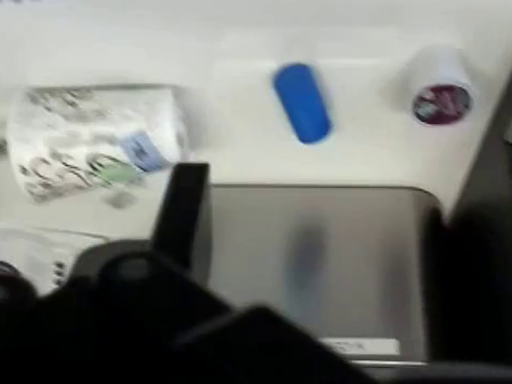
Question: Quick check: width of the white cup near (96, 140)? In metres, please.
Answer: Maybe 0.08 metres.

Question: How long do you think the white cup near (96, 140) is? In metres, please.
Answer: I'd guess 0.13 metres.

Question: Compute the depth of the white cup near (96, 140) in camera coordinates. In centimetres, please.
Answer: 56 centimetres.

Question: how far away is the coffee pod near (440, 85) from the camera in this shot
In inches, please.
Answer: Roughly 21 inches from the viewpoint.

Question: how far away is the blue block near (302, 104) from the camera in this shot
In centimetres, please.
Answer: Maybe 57 centimetres.

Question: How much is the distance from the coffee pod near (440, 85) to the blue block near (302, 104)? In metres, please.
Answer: The distance is about 0.10 metres.

